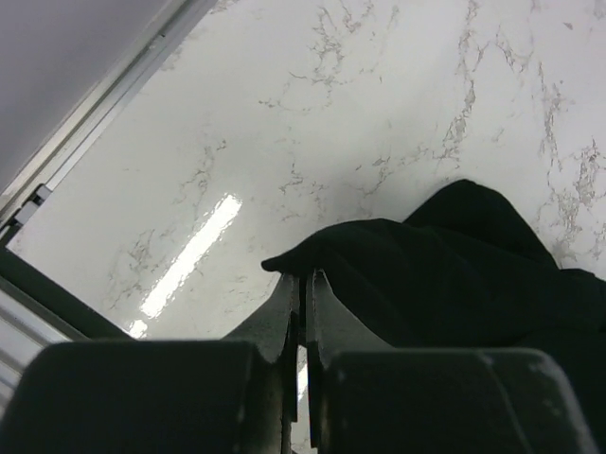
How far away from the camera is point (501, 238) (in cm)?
36.5

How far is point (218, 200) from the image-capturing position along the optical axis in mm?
350

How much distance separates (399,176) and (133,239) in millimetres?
262

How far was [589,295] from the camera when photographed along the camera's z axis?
36.7 cm

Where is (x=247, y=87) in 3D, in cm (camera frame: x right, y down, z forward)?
(-5.8, -13.5, 35.3)

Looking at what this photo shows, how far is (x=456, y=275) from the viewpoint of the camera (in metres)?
0.345

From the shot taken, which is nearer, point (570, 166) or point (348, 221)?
point (348, 221)

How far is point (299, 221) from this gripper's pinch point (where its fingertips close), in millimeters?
212

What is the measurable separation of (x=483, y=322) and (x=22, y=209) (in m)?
0.438

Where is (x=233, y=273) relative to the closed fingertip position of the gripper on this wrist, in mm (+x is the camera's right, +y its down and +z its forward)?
(-69, 24, 203)

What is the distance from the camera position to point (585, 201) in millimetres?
402

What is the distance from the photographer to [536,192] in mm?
394

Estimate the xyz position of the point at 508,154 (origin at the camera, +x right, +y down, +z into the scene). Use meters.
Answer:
(0.212, -0.078, 0.389)

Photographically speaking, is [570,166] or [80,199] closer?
[80,199]

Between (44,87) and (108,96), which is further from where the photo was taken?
(108,96)

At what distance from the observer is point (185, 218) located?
0.346m

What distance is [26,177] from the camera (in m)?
0.330

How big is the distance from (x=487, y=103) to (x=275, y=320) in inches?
15.20

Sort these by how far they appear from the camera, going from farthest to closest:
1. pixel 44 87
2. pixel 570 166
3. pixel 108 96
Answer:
pixel 570 166, pixel 108 96, pixel 44 87

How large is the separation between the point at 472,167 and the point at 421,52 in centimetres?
13.0

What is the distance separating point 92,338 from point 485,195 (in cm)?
39.9

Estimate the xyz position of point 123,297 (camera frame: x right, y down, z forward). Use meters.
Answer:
(-0.170, 0.064, 0.339)

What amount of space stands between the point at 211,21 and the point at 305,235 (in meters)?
0.223

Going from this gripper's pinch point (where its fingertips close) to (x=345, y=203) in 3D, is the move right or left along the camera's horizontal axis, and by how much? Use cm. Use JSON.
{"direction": "right", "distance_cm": 3.8}

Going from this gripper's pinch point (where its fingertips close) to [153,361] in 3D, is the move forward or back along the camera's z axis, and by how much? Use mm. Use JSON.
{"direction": "back", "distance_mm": 116}

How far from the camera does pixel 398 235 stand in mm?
333

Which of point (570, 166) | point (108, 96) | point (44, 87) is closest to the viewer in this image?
point (44, 87)
